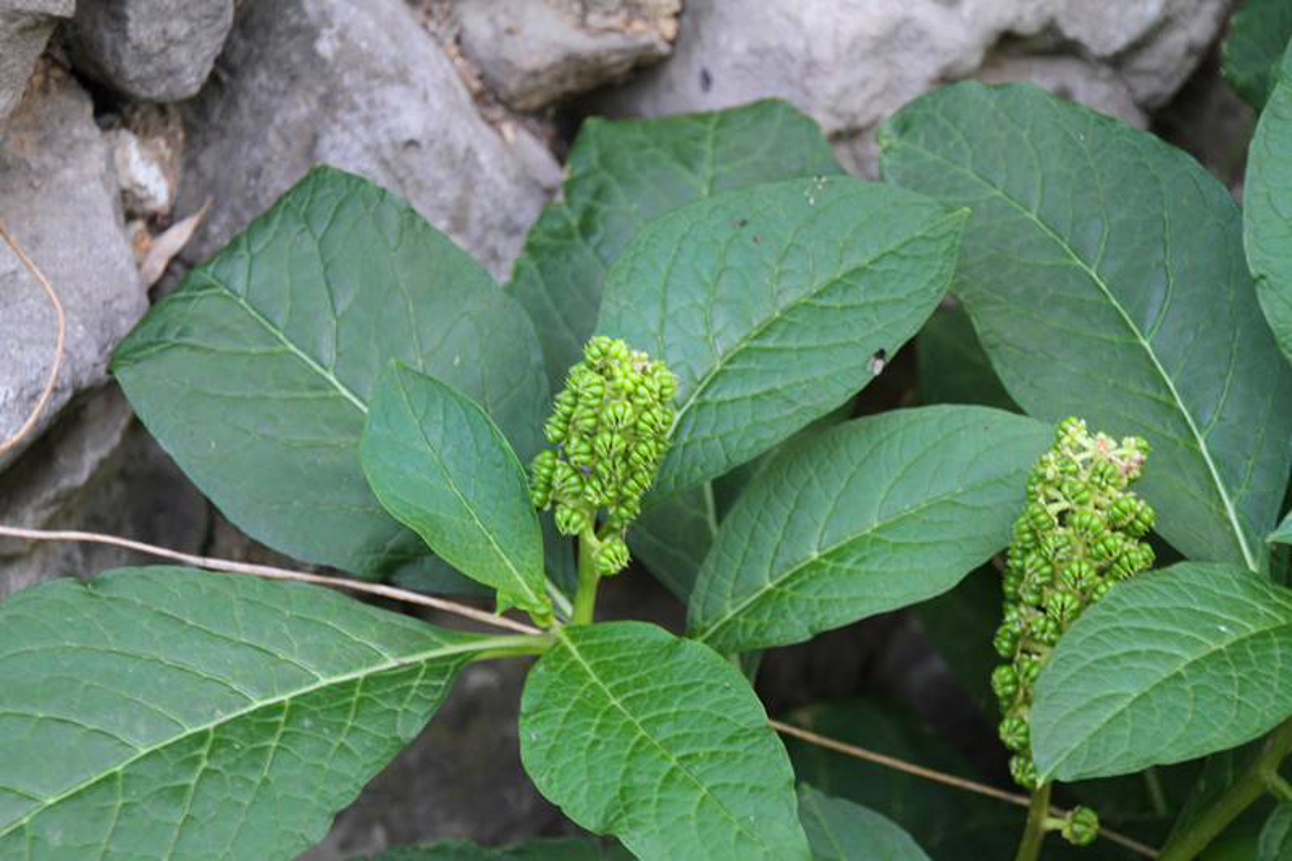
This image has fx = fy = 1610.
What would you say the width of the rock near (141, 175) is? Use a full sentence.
The rock near (141, 175) is roughly 0.7 in across.
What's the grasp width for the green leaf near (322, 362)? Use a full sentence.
The real-world width of the green leaf near (322, 362) is close to 4.5 in.
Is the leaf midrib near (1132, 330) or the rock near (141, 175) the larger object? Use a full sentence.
Judging true size, the larger of the rock near (141, 175) and the leaf midrib near (1132, 330) is the leaf midrib.
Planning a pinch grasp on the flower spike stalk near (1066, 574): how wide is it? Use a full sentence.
Side to side, the width of the flower spike stalk near (1066, 574) is about 1.5 in.
